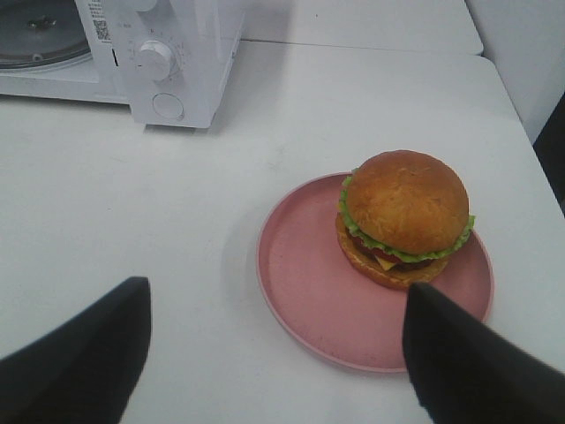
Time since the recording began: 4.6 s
(1) Give me the range from the camera to the pink plate at (309,292).
Solution: Approx. 15.2 inches.
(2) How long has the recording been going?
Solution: 4.6 seconds
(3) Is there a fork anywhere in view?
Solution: No, there is no fork in view.
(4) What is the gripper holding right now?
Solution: Nothing.
(5) Report the depth value at the burger at (403,218).
Solution: Approx. 13.0 inches.
(6) Determine whether the spot at pixel (505,311) is positioned farther from the camera than the spot at pixel (461,20). True or false?
Solution: False.
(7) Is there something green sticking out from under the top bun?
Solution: Yes, a frilly green leaf sticks out from under the bun.
